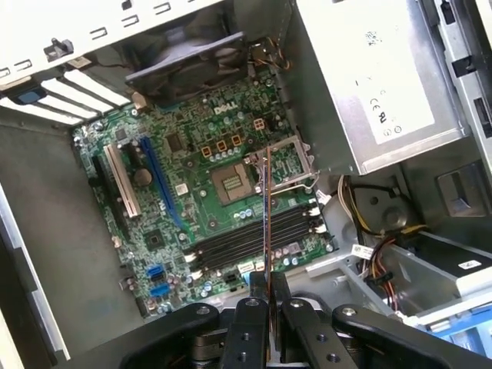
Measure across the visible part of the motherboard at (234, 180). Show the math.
True span ≈ 24.8 cm
Endpoints: (106, 222), (310, 156)
Span in pixels = √((310 − 106)² + (222 − 156)²) = 214 px
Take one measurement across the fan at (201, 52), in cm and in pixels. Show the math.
True span ≈ 8.7 cm
Endpoints: (126, 81), (243, 36)
Span in pixels = √((243 − 126)² + (81 − 36)²) = 125 px
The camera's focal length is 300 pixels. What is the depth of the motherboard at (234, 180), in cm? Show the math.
Depth = focal length × true span / span in pixels = 300 × 24.8 / 214 = 34.8 cm
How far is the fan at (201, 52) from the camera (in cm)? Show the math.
Depth = focal length × true span / span in pixels = 300 × 8.7 / 125 = 20.9 cm
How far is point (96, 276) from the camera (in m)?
0.312
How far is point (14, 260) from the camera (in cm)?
20.4
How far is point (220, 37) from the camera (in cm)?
21.2
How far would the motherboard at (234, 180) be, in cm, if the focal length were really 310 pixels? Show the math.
Depth = focal length × true span / span in pixels = 310 × 24.8 / 214 = 35.9 cm
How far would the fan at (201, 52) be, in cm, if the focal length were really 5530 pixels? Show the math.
Depth = focal length × true span / span in pixels = 5530 × 8.7 / 125 = 384.9 cm
